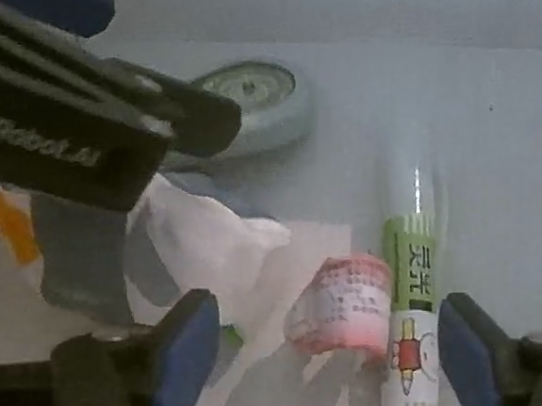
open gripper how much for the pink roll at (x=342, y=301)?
1 inch
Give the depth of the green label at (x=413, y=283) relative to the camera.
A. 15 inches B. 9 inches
B.
